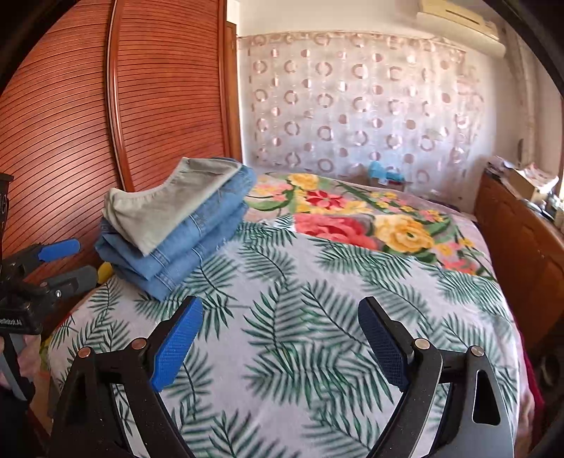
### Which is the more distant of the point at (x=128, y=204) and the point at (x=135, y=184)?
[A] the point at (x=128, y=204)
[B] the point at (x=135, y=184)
B

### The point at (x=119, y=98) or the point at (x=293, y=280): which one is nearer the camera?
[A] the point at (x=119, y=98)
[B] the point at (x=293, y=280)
B

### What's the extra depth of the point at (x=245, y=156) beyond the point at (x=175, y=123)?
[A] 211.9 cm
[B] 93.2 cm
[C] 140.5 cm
C

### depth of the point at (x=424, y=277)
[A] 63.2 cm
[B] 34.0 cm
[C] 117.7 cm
B

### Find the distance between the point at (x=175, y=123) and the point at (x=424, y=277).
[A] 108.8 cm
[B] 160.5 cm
A

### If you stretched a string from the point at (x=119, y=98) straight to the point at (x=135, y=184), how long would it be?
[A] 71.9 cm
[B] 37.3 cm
B

